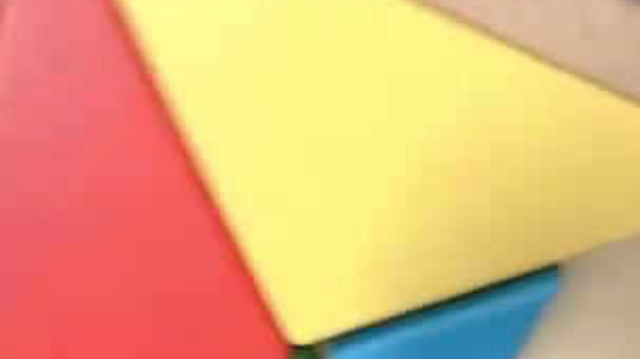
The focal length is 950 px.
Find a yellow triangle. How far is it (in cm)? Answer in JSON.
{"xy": [396, 161], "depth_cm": 12.0}
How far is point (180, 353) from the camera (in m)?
0.134
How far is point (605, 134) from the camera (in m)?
0.118
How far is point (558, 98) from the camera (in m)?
0.116
